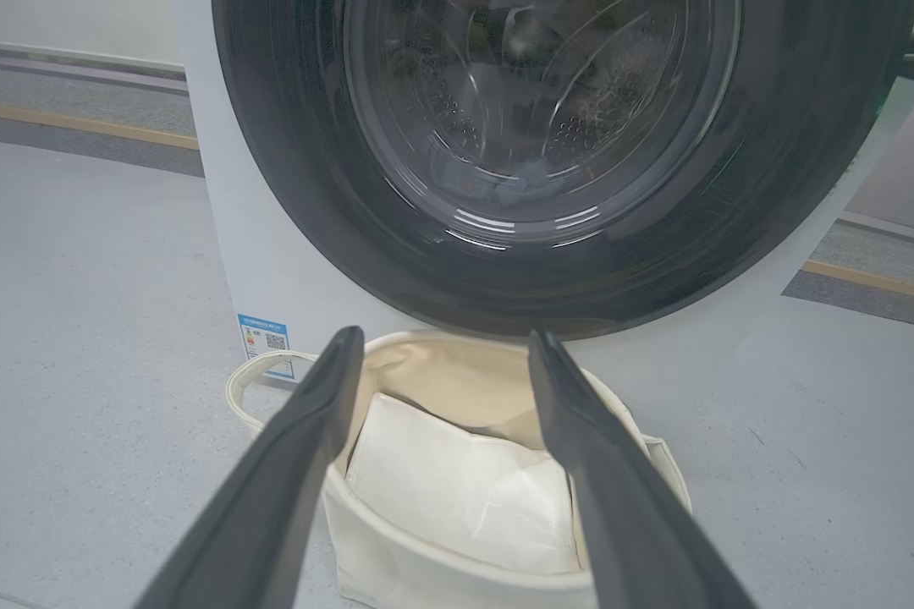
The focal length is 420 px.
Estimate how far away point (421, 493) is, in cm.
44.7
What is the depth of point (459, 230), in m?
0.420
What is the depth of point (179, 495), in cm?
50.1
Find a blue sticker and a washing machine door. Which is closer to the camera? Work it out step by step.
Blue sticker: at (266, 338), depth ≈ 56.4 cm
Washing machine door: at (800, 152), depth ≈ 29.1 cm
Compare the depths: 29.1 < 56.4
Closer: washing machine door
